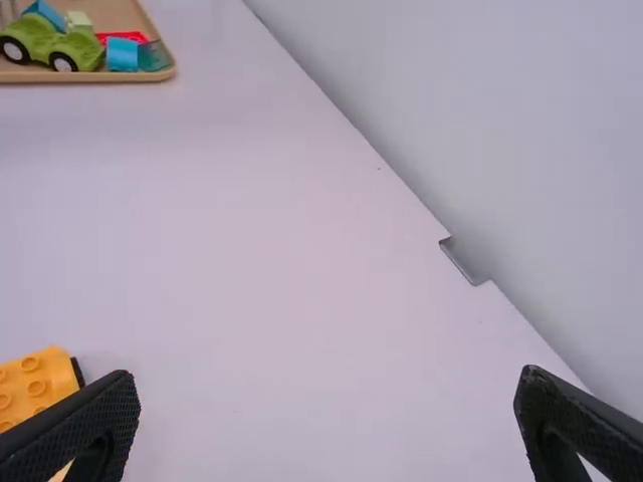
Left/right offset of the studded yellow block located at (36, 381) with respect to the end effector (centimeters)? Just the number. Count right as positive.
-16.3

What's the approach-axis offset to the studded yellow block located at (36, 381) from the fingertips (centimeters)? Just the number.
9.4

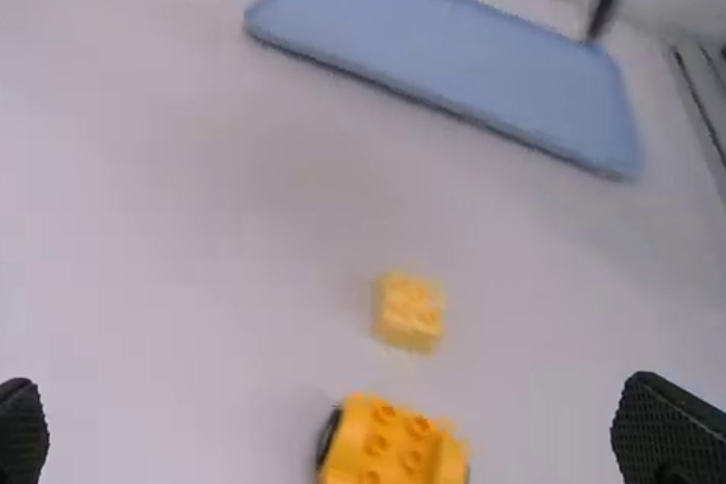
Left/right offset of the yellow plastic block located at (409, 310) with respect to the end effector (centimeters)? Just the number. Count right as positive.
4.2

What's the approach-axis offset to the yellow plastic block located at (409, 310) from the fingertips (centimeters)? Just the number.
18.5

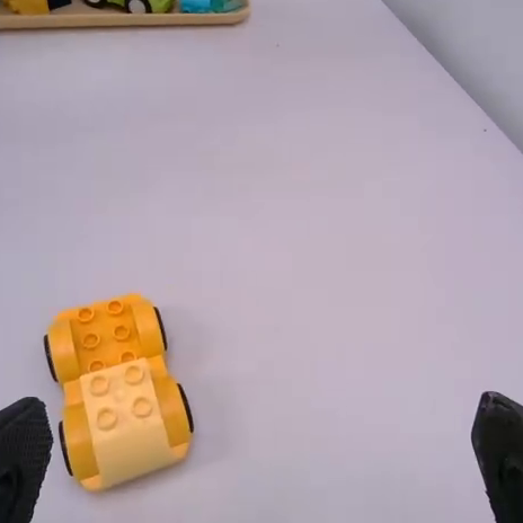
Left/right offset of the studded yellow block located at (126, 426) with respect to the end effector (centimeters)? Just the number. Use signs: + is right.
-6.1

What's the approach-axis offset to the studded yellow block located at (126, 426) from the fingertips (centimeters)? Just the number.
7.7

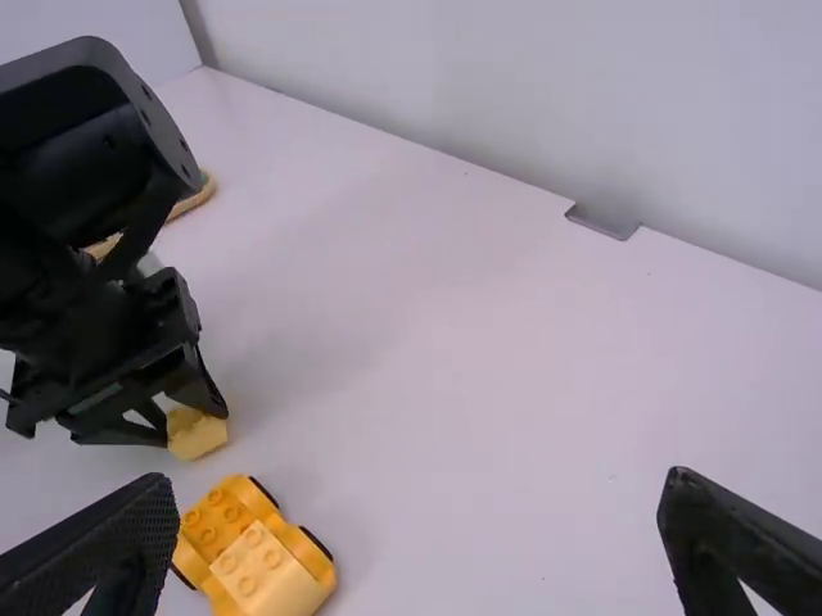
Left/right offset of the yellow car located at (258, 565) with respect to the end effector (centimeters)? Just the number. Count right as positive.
-7.8

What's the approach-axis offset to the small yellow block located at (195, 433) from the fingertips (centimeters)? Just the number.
18.9

